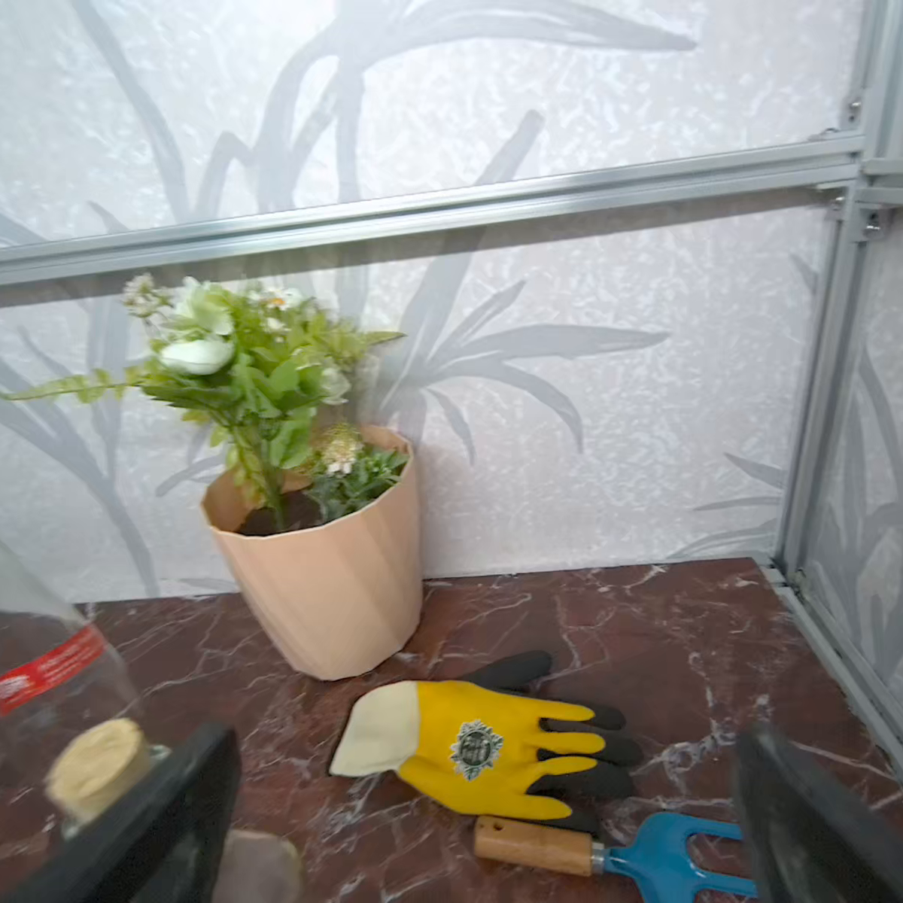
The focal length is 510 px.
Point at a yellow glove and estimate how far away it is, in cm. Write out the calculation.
Pixel: (481, 742)
Edges: (352, 709), (639, 753)
Span in pixels = sqrt((639 - 352)**2 + (753 - 709)**2) = 290 px
Actual span ~ 24.4 cm
Depth = focal length * actual span / span in pixels = 510 * 24.4 / 290 = 42.9 cm
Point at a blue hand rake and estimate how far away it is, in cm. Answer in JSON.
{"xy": [636, 860], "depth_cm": 33.8}
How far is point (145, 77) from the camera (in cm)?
44.1
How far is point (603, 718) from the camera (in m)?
0.40
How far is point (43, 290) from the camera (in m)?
0.52
